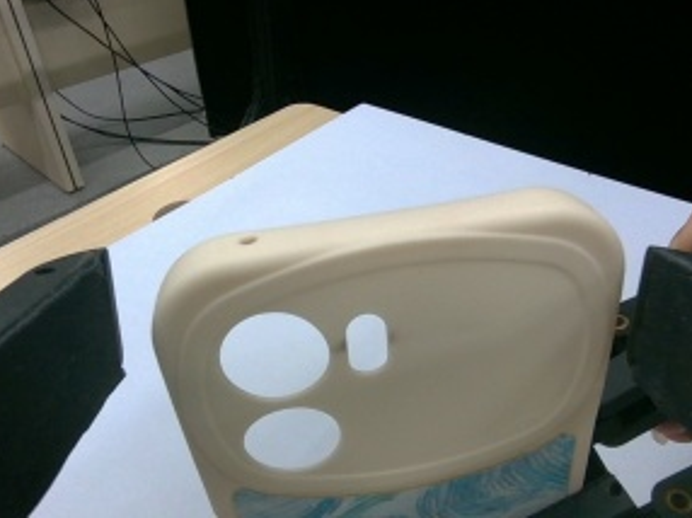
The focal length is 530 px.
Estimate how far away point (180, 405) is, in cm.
7.9
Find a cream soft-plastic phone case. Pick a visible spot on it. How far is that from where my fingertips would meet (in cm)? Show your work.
Where the fingertips would meet: at (374, 263), depth ≈ 11.4 cm
Cream soft-plastic phone case: at (359, 393), depth ≈ 8.3 cm
Forward = object depth - fingertip depth = 8.3 - 11.4 = -3.1 cm
Right of the fingertips ≈ -0.5 cm
Down from the fingertips ≈ 1.9 cm
Distance = √(forward² + right² + down²) = √((-3.1)² + (-0.5)² + 1.9²) = 3.7 cm
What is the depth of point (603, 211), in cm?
41.6
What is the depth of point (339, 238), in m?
0.072
